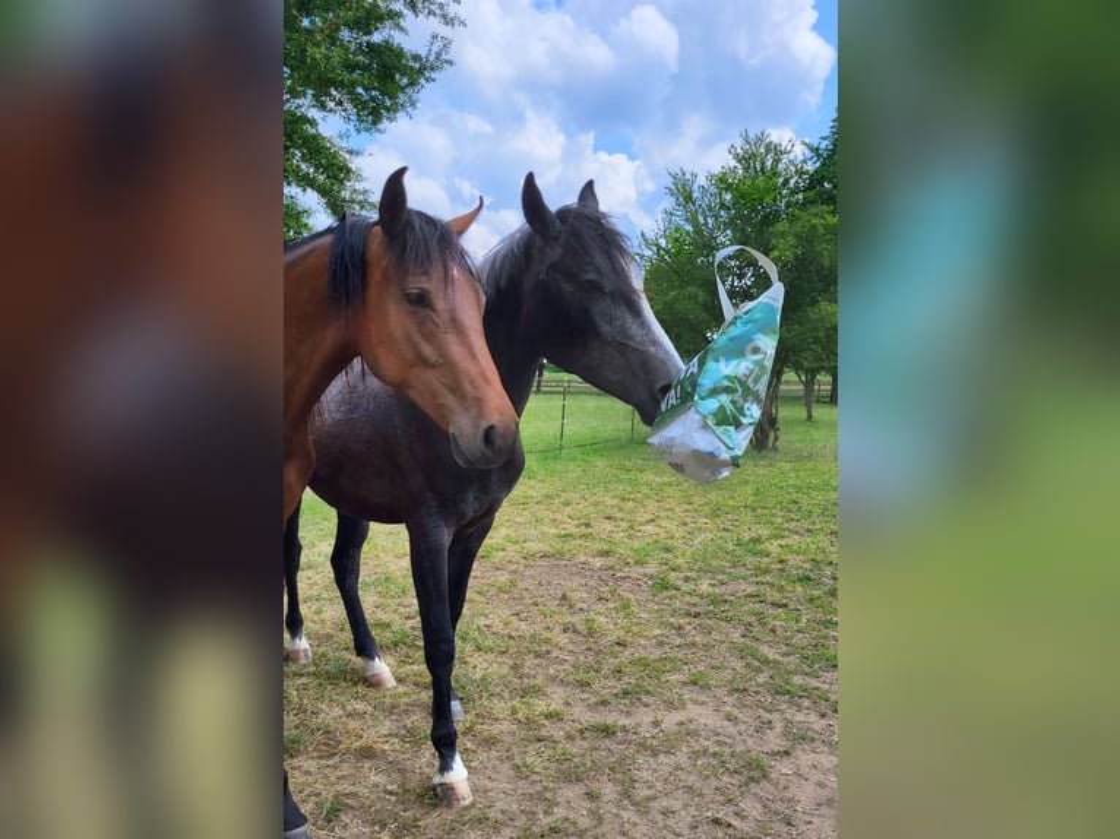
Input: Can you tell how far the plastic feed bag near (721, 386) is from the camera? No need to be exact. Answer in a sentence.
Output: It's roughly 5 ft from the lens.
